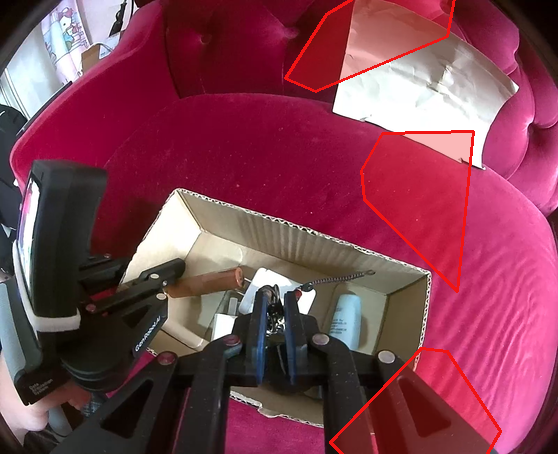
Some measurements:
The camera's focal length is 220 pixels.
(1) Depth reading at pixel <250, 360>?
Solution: The distance from the camera to pixel <250, 360> is 68 mm.
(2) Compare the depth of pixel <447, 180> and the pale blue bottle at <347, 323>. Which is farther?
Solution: Ranking pixel <447, 180> and the pale blue bottle at <347, 323> by depth, the farther comes out as pixel <447, 180>.
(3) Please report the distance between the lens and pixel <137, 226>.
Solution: Along the camera's viewing axis, pixel <137, 226> is 225 mm out.
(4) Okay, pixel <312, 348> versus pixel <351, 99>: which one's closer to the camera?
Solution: Comparing pixel <312, 348> with pixel <351, 99>, the nearer to the camera is pixel <312, 348>.
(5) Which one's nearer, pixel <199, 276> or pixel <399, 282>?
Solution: Comparing pixel <199, 276> with pixel <399, 282>, the nearer to the camera is pixel <399, 282>.
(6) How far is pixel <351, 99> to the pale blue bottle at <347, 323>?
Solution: From pixel <351, 99> to the pale blue bottle at <347, 323> it is 330 mm.
